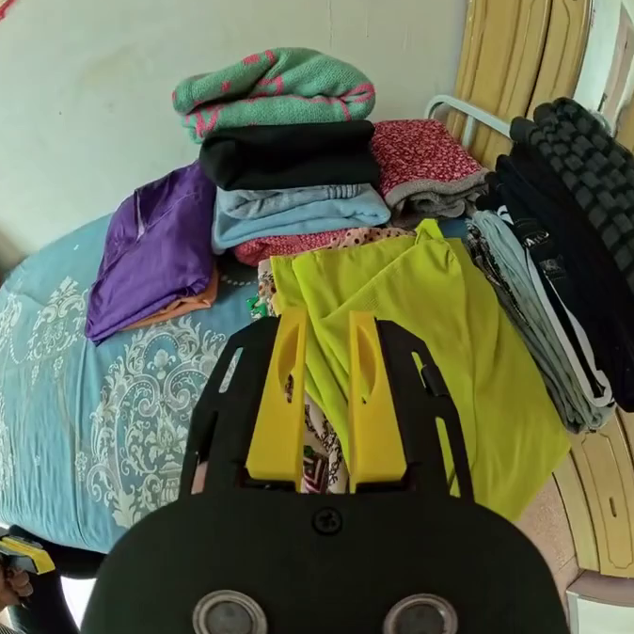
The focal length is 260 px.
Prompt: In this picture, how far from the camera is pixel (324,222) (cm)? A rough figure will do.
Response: ~56 centimeters

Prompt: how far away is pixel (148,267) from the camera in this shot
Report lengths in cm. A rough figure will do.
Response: ~50 centimeters

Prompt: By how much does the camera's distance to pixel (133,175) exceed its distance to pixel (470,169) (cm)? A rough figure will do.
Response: ~16 centimeters

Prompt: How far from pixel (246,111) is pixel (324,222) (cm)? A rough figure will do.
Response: ~28 centimeters

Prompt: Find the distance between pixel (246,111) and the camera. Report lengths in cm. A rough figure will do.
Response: ~36 centimeters

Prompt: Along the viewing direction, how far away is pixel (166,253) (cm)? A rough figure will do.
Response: ~49 centimeters

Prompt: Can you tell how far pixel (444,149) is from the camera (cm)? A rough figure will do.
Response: ~66 centimeters

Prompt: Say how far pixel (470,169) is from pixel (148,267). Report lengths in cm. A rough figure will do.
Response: ~89 centimeters

